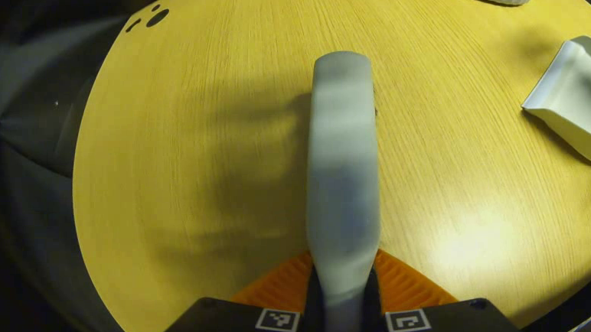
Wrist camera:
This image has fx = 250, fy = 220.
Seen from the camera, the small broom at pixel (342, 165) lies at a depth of 11 cm.
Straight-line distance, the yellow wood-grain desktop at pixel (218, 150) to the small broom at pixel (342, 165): 14 cm.
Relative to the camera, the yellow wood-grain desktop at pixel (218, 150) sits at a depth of 22 cm.
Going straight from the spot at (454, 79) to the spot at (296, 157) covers 17 cm.
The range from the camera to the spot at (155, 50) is 30 cm.
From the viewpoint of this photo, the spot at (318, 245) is 11 cm away.
